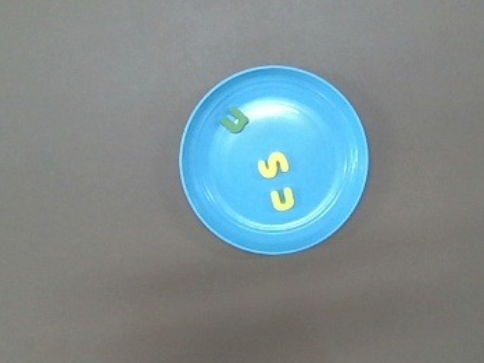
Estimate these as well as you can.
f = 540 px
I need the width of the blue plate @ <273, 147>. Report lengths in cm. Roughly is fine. 20 cm.
